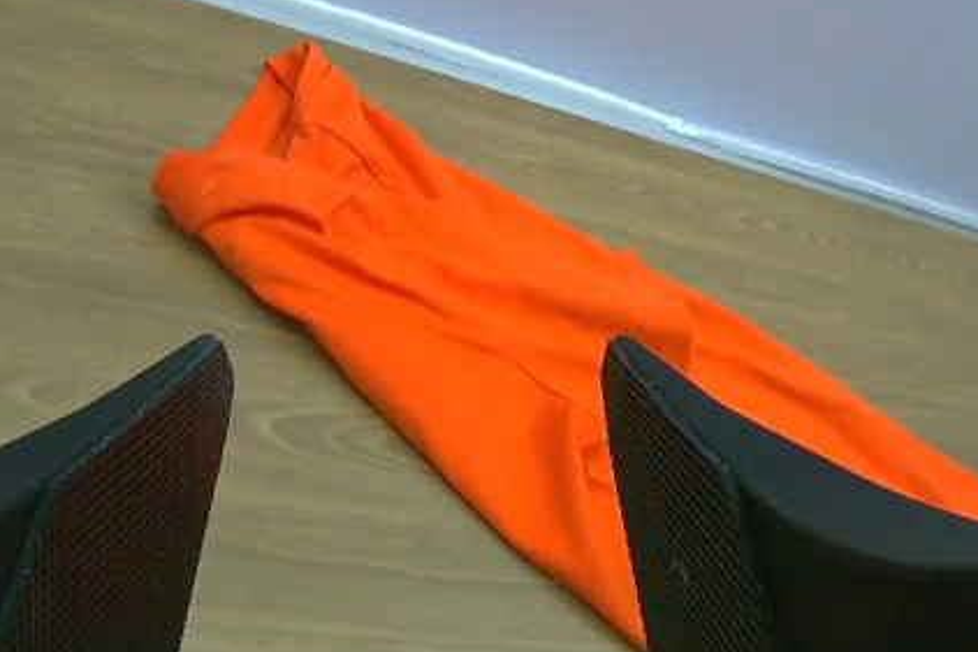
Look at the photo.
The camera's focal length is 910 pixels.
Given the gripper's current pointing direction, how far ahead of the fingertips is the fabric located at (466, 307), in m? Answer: 0.223
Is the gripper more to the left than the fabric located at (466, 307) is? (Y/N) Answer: Y
